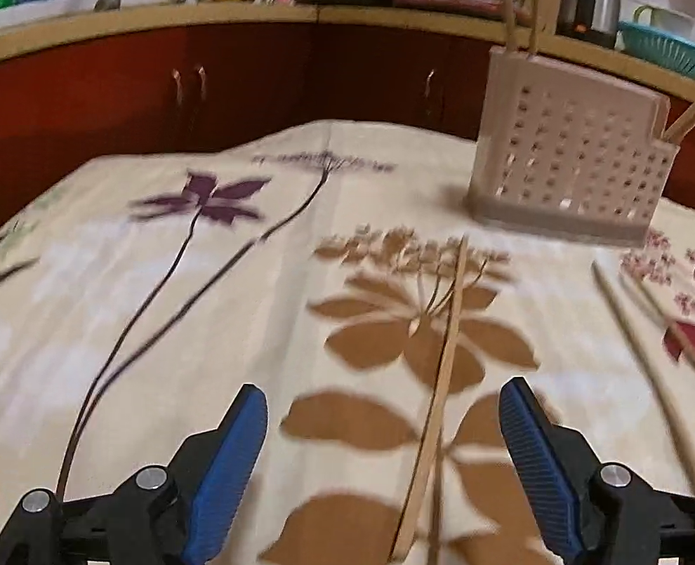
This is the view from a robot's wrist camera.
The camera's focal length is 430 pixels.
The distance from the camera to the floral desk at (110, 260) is 0.27 metres.
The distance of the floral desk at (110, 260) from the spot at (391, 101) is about 0.79 metres.
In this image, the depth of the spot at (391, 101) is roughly 0.91 metres.
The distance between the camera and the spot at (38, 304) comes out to 0.23 metres.
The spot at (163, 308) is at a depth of 0.23 metres.
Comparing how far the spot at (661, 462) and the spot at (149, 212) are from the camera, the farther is the spot at (149, 212).
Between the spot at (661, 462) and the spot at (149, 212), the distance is 0.39 metres.
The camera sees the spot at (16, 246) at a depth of 0.28 metres.
